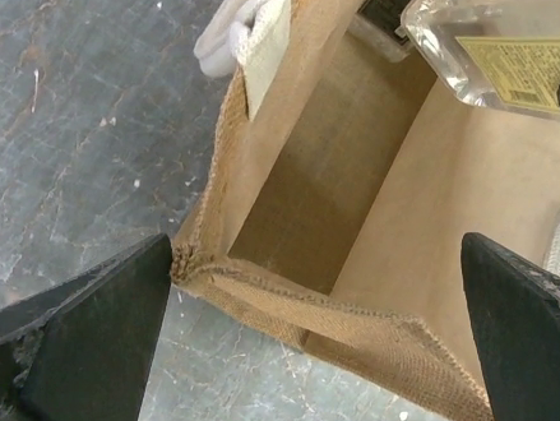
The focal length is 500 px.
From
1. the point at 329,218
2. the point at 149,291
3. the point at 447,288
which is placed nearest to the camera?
the point at 149,291

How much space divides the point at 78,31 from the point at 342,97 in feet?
0.73

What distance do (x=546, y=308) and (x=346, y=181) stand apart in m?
0.35

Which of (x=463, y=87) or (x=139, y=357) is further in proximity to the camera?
(x=463, y=87)

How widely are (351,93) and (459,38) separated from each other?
20.5 centimetres

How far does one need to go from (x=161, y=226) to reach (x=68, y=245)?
0.07 m

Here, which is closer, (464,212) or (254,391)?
(464,212)

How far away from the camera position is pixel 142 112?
1.306 feet

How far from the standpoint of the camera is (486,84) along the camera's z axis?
25.5 centimetres

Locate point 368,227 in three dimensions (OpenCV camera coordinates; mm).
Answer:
(75, 14, 418)

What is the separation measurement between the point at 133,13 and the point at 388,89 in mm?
231

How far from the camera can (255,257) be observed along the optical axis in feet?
1.33

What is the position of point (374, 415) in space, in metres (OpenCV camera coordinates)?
(0.078, 0.168, 0.415)

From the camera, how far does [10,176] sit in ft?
1.22

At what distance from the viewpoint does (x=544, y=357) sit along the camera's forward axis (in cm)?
9.1

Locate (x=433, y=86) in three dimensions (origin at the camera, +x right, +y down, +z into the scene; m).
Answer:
(0.147, -0.119, 0.461)

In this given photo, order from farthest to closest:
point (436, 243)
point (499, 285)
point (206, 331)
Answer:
point (206, 331), point (436, 243), point (499, 285)

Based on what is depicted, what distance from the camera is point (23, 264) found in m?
0.37

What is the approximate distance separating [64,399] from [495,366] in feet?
0.31

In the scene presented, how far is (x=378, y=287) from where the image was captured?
343 mm

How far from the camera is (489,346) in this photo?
122 mm

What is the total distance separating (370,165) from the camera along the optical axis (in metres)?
0.44
